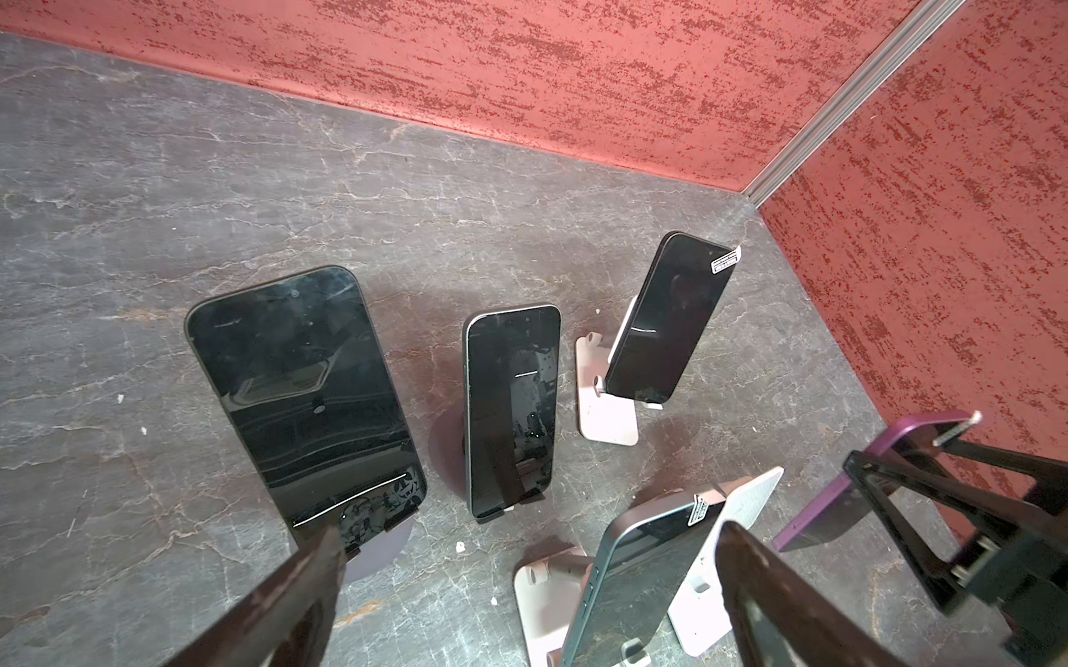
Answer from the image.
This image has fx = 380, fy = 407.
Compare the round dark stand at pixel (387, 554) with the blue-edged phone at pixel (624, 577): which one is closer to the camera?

blue-edged phone

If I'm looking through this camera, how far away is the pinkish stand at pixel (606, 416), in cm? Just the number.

38.6

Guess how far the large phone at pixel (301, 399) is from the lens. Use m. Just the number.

0.185

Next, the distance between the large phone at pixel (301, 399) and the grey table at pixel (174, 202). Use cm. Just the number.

30.3

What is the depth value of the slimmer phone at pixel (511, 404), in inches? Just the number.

10.1

